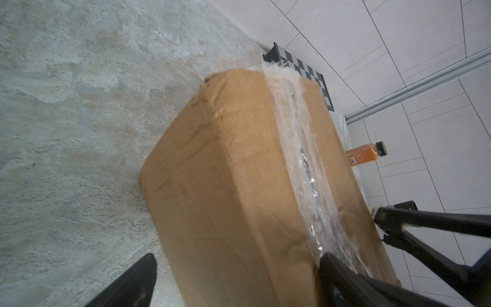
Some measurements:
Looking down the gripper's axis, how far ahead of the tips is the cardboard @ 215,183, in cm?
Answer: Around 0.5 cm.
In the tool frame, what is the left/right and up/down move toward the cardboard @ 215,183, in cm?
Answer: Left: 0.9 cm; up: 4.5 cm.
